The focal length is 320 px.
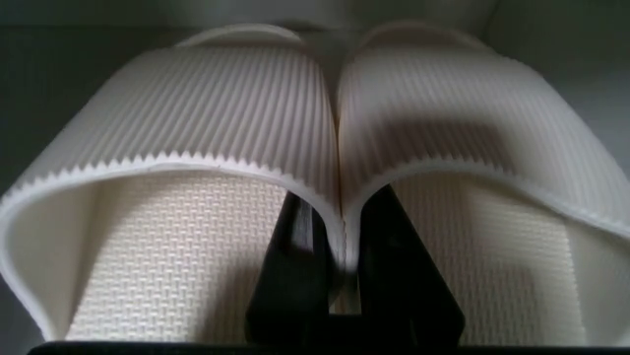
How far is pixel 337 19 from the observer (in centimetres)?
21.9

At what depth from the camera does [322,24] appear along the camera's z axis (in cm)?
22.2

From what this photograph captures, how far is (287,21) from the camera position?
8.67 inches
